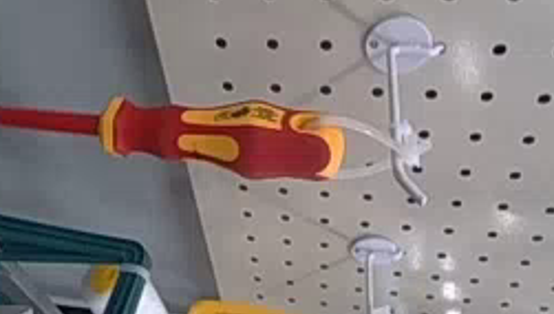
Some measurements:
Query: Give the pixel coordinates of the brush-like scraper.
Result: Not in view
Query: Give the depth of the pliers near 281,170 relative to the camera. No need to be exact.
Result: Pliers not visible
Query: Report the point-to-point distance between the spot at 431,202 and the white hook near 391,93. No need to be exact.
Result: 0.13 metres
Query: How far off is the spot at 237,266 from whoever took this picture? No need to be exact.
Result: 0.41 metres
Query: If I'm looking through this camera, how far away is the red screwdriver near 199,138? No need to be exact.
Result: 0.19 metres
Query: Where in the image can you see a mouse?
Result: Not in the image
